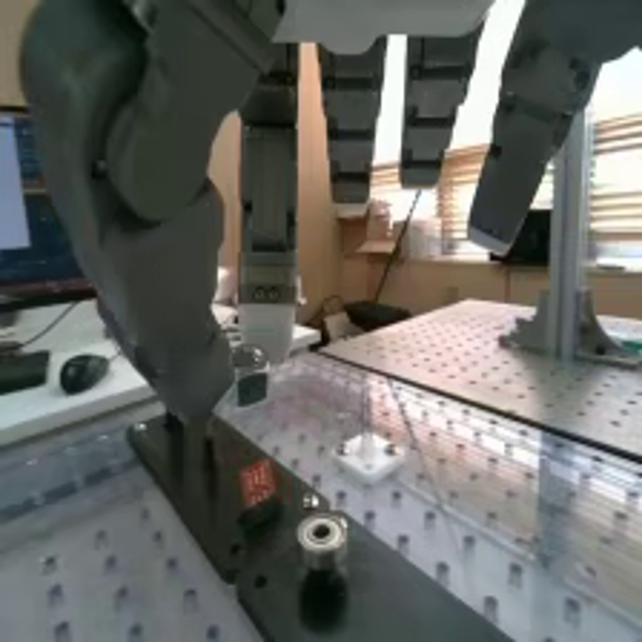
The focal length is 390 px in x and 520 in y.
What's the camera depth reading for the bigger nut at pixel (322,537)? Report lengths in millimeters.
189 millimetres

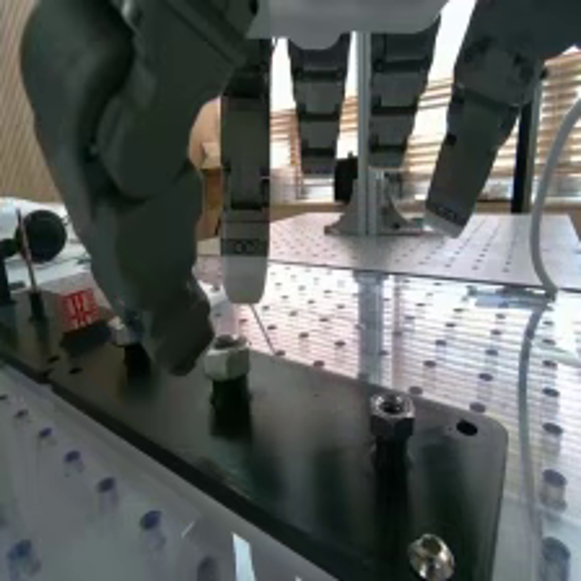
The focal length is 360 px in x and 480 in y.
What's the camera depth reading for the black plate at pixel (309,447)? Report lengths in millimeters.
120 millimetres

